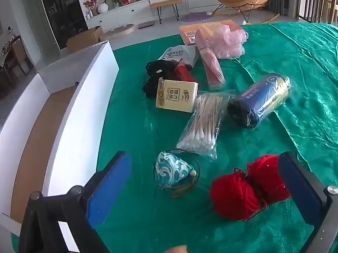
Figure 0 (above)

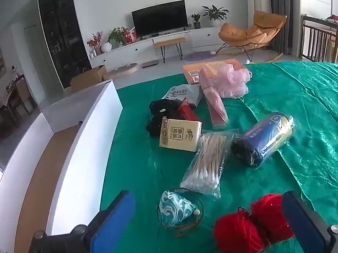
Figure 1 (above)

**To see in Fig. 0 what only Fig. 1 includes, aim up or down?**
Up.

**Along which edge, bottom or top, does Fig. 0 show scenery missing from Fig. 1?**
Bottom.

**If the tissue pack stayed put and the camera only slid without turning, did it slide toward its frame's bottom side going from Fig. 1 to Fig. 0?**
Yes.

